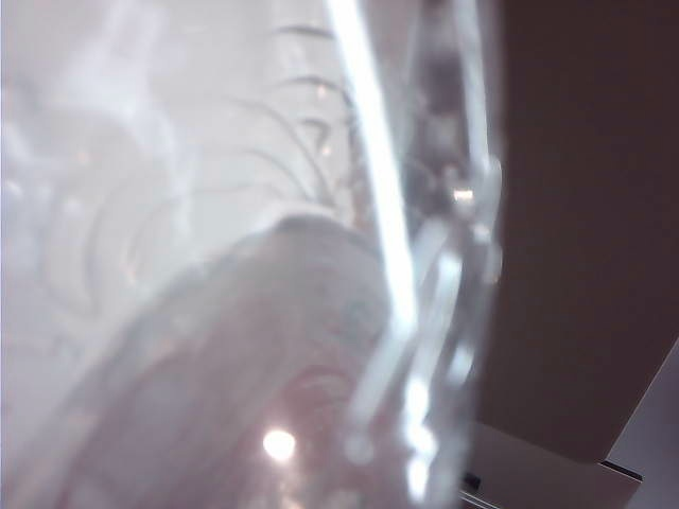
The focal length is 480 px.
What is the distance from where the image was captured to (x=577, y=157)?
47.6cm

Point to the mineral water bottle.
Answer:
(213,266)

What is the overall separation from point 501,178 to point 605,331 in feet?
0.69

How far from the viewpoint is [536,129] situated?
0.48 meters

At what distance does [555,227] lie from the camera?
0.52 m

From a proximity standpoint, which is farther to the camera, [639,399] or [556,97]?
[639,399]

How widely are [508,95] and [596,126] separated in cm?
8.7

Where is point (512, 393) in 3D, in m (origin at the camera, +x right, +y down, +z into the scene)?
(0.228, 0.192, 0.659)

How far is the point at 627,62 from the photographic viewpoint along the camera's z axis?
0.42 m

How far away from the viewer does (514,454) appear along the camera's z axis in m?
0.90

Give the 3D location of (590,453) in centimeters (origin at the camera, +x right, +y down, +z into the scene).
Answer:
(32.1, 26.3, 63.6)

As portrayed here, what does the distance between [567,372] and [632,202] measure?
0.23 m

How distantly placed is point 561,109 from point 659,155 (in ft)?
0.31

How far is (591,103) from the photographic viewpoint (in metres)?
0.45

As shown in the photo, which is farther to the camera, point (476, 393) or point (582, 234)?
point (476, 393)

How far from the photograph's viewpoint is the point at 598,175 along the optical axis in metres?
0.47

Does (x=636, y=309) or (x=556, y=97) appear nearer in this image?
(x=556, y=97)

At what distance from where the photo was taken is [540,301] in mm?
571
